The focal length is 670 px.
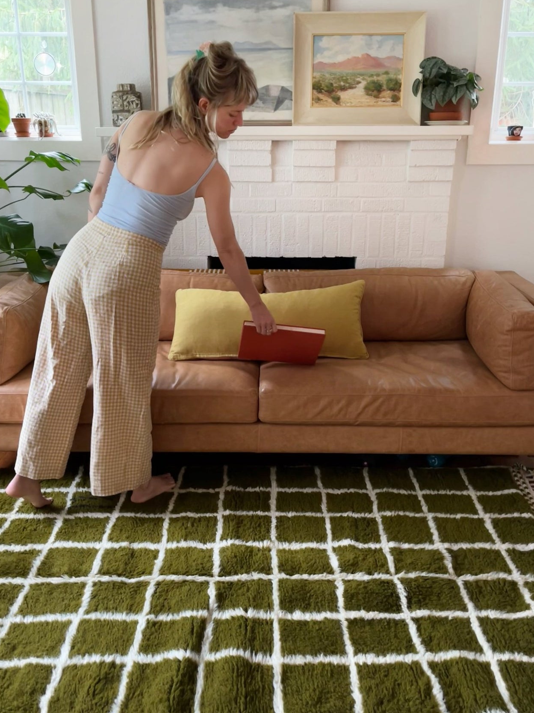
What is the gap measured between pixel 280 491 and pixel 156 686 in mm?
984

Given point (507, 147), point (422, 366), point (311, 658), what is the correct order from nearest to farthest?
point (311, 658) → point (422, 366) → point (507, 147)

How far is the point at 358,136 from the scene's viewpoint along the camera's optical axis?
313 cm

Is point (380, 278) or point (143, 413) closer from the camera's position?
point (143, 413)

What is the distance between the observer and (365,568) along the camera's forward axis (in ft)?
6.67

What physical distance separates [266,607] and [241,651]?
19cm

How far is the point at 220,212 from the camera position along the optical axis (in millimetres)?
2138

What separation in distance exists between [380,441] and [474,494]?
0.39 metres

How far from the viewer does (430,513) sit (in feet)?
7.67

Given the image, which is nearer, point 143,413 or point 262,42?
point 143,413

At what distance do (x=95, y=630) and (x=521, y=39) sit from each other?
3.17 metres

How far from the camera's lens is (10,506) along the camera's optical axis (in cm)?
237

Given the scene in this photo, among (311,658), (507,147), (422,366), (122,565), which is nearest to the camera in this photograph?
(311,658)

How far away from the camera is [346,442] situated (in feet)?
8.22

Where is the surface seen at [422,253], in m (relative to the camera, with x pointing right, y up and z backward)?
(0.77, 0.51, -3.32)

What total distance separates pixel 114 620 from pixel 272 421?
36.1 inches

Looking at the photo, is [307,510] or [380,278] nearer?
[307,510]

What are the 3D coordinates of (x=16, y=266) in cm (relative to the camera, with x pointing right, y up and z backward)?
(-132, 47, -355)

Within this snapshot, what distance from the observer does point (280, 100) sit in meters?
3.15

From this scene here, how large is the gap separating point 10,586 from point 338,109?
7.97 feet

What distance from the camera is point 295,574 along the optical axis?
6.59 ft

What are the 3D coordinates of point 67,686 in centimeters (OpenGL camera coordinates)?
(-47, -78, -160)

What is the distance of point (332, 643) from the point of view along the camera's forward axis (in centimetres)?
174
